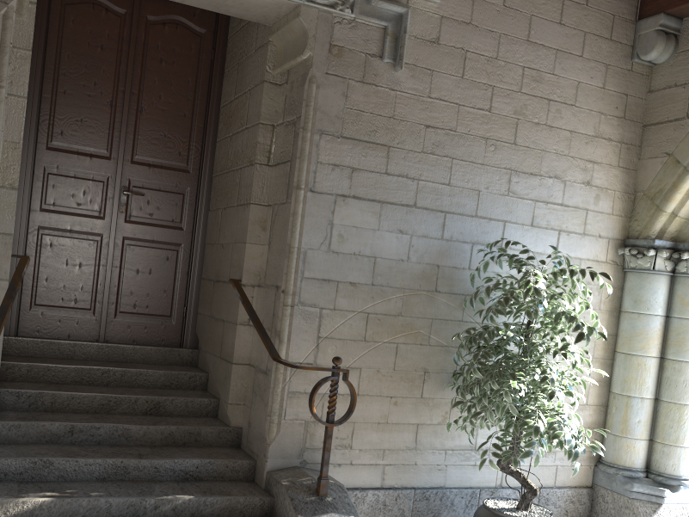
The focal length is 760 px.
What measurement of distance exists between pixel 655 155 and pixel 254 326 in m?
2.44

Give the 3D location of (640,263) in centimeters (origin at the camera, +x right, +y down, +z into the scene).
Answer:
(163, 3, 427)

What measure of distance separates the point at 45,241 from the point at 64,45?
108 centimetres

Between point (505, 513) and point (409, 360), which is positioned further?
point (409, 360)

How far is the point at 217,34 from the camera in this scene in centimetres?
456

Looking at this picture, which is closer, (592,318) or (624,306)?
(592,318)

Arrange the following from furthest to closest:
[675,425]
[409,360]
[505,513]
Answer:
[675,425], [409,360], [505,513]

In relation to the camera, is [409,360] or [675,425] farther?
[675,425]

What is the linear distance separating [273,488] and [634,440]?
2.09 meters

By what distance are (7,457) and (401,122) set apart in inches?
92.7

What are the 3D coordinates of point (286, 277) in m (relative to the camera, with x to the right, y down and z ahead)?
(-0.27, 0.09, 3.55)

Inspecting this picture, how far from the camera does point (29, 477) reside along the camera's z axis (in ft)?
10.4

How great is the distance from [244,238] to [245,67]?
98cm

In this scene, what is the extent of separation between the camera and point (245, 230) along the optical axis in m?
3.87

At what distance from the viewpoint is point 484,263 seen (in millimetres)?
3889

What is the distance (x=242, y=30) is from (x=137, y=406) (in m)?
2.14

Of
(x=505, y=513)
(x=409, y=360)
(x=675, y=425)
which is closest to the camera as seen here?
(x=505, y=513)

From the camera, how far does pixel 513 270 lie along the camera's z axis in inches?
161

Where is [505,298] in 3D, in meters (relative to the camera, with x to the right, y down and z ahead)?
(0.72, 0.18, 3.43)

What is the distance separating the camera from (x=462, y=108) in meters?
3.92

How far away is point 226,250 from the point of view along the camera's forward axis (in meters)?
4.13

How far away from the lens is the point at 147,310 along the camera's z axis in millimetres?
4427

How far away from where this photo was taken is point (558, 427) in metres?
3.33
